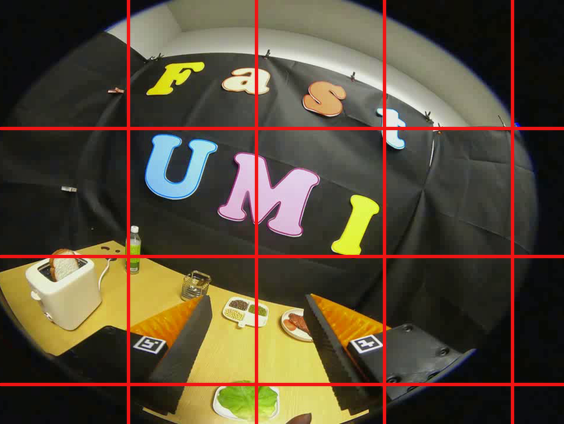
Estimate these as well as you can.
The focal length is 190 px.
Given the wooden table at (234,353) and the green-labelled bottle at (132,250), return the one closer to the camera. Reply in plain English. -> In this photo, of the wooden table at (234,353) and the green-labelled bottle at (132,250), the one closer to the camera is the wooden table.
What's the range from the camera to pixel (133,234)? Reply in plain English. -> Pixel (133,234) is at a depth of 53.3 cm.
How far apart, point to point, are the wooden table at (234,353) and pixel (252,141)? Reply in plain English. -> Between the wooden table at (234,353) and pixel (252,141), the distance is 82.6 cm.
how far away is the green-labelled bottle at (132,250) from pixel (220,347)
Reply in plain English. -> The green-labelled bottle at (132,250) lies at a distance from pixel (220,347) of about 48.5 cm.
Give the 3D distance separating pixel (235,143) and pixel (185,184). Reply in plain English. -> The distance separating pixel (235,143) and pixel (185,184) is roughly 27.6 cm.
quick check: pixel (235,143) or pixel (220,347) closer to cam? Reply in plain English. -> Comparing how far pixel (235,143) and pixel (220,347) are from the camera, the nearer is pixel (220,347).
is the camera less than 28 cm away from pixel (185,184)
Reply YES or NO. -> NO
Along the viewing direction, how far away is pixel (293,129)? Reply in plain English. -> Pixel (293,129) is at a depth of 71.4 cm.
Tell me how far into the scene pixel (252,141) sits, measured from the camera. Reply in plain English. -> The scene depth at pixel (252,141) is 70.6 cm.
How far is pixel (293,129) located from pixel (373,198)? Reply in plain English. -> The distance separating pixel (293,129) and pixel (373,198) is roughly 46.5 cm.
